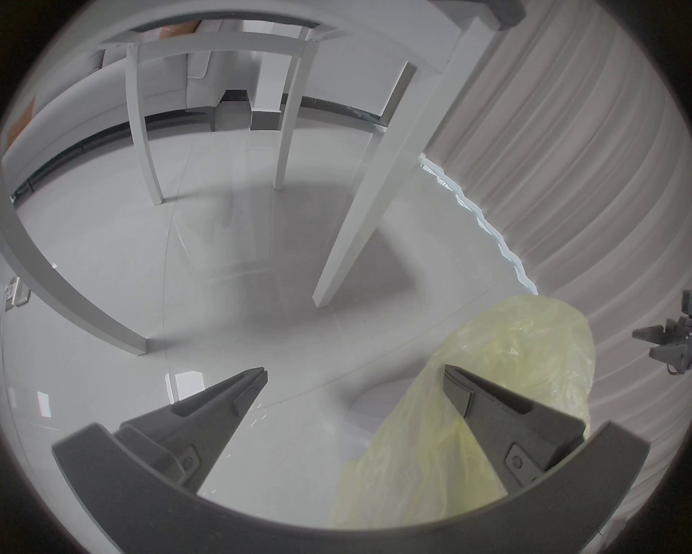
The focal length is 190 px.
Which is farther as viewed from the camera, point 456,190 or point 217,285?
point 456,190

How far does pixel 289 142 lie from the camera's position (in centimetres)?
38.4

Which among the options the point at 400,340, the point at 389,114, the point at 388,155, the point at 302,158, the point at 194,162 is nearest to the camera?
the point at 388,155

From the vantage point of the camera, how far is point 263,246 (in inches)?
14.82

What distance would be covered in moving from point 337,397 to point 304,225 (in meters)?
0.39

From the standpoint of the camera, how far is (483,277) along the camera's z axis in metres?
0.65

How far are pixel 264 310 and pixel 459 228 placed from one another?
887 millimetres

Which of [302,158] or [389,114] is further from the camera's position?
[389,114]

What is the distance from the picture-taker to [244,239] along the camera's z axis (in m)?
0.37

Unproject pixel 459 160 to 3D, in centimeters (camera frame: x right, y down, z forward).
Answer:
(76.6, -81.3, 102.6)

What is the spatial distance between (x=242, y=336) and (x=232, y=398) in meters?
0.25

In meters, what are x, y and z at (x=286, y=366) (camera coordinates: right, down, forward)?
(-0.098, 0.140, 0.276)

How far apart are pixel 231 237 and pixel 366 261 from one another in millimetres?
318

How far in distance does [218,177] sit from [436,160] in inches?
55.32

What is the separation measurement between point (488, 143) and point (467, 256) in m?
0.90

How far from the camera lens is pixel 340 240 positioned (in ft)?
0.72

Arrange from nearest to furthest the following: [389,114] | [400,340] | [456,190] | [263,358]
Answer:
[263,358] → [400,340] → [456,190] → [389,114]

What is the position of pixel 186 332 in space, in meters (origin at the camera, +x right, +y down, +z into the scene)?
(-0.264, 0.088, 0.239)

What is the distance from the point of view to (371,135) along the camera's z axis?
119.5 cm

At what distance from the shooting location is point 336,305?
36.7 centimetres

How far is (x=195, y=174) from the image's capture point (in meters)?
0.41

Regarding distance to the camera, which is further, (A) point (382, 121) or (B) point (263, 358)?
(A) point (382, 121)

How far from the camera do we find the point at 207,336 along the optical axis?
0.823 feet
